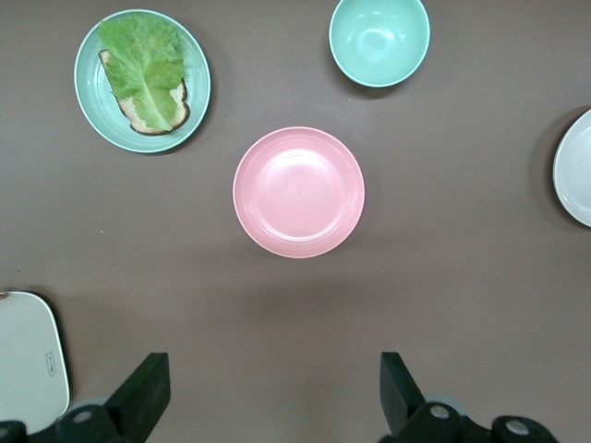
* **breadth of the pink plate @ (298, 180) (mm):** 196
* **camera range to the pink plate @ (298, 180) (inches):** 22
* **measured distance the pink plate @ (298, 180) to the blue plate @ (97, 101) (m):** 0.32
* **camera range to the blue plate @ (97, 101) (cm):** 53
